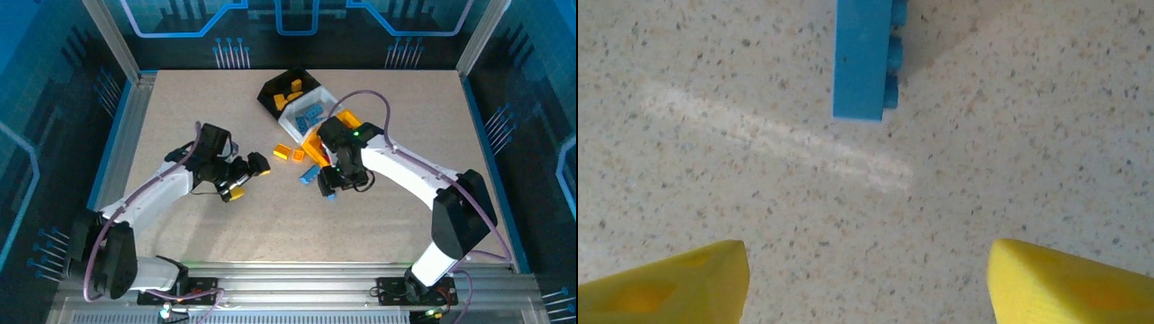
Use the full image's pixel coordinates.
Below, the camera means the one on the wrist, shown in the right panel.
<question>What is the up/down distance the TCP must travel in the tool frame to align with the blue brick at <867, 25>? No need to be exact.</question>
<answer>4 cm up</answer>
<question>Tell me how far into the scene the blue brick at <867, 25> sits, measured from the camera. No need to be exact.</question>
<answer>13 cm</answer>
